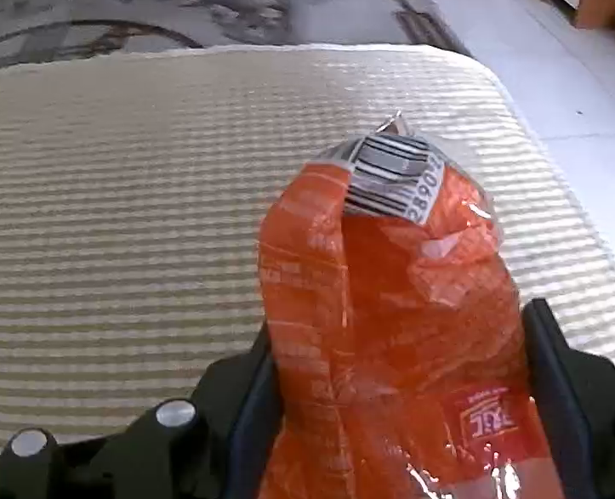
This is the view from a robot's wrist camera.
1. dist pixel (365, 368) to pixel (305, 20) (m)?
~0.493 metres
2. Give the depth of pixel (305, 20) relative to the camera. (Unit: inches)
~20.5 inches
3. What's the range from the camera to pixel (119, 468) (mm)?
~72 millimetres
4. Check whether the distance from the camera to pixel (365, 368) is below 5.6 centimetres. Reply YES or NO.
NO
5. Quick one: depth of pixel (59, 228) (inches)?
~12.8 inches
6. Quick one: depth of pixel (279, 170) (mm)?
~365 millimetres
